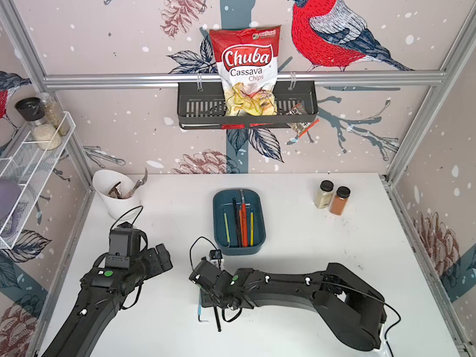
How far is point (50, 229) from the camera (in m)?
1.018
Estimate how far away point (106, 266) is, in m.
0.635
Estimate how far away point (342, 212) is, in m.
1.120
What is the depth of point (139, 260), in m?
0.726
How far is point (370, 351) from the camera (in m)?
0.509
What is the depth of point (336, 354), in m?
0.841
